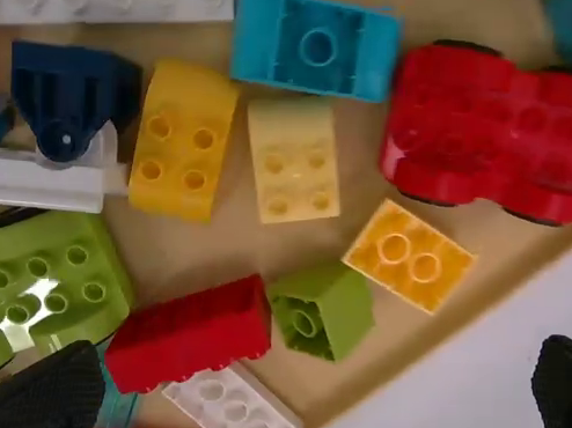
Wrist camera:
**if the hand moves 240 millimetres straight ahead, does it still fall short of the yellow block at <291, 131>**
no

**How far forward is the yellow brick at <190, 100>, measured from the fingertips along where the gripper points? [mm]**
approximately 97 millimetres

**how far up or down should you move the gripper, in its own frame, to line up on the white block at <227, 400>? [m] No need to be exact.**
0.11 metres down

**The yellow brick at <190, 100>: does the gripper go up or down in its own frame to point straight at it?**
up

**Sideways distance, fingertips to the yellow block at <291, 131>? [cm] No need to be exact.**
1 centimetre to the left

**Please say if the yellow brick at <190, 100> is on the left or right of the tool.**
left

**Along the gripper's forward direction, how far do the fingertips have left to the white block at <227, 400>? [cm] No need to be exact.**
approximately 8 centimetres

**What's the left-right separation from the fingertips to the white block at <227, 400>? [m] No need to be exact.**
0.04 metres to the left

